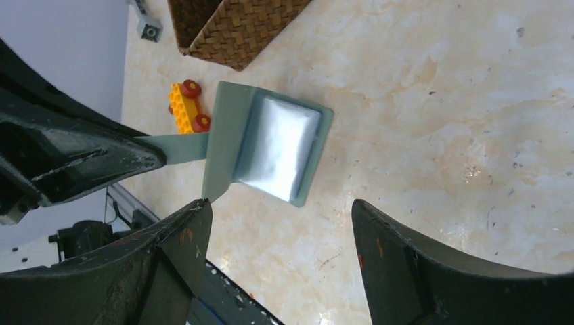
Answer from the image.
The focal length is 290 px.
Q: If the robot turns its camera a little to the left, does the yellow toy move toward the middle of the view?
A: yes
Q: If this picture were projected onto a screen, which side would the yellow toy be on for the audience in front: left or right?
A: left
